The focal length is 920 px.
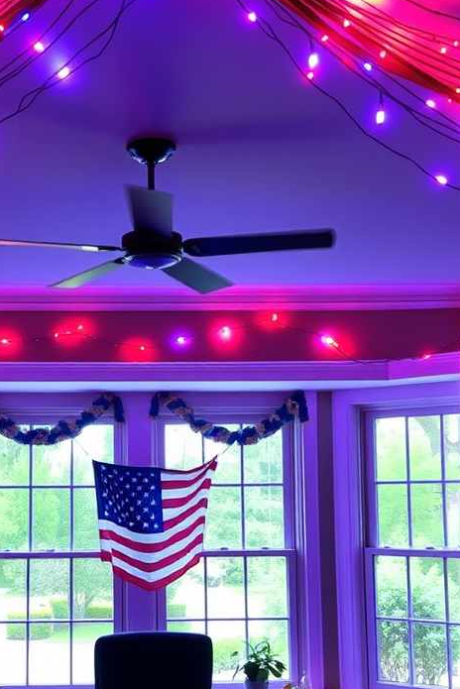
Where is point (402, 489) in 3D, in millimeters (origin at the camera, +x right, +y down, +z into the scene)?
(1043, 886, 5645)

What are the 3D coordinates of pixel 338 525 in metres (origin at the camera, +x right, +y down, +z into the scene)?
(0.66, 1.12, 5.65)

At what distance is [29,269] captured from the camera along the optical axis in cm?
467

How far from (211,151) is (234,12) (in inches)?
35.1

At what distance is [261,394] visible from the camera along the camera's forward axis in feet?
19.0

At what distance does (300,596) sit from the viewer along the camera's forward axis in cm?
562

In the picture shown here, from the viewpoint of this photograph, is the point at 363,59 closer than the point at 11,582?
Yes

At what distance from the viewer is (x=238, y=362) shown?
5.33 metres

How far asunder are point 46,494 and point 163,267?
269 centimetres

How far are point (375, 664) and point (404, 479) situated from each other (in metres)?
1.14

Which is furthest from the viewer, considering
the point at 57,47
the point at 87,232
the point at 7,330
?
the point at 7,330

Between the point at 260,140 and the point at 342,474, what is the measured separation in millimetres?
2921

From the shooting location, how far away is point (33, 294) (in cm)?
517

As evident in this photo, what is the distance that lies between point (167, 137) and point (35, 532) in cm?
314

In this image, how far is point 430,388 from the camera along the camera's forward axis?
5.59m

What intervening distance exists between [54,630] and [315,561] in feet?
5.46

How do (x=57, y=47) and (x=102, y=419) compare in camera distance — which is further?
(x=102, y=419)

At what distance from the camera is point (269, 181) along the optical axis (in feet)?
12.0

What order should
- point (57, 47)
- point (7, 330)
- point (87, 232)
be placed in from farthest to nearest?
1. point (7, 330)
2. point (87, 232)
3. point (57, 47)

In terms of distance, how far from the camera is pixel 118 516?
5.21 meters

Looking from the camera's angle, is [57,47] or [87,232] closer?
[57,47]

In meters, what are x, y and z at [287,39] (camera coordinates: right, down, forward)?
(0.14, -0.79, 2.60)

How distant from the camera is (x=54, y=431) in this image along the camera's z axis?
5.44 metres
